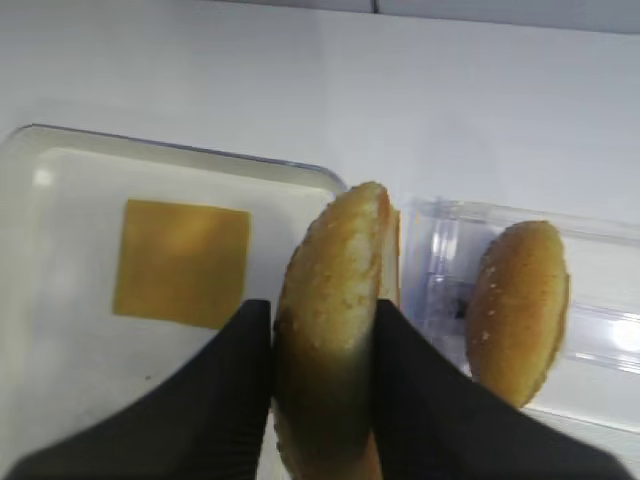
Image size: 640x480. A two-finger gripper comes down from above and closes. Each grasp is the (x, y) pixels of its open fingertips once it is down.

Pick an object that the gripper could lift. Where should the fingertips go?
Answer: [[457, 284], [575, 320]]

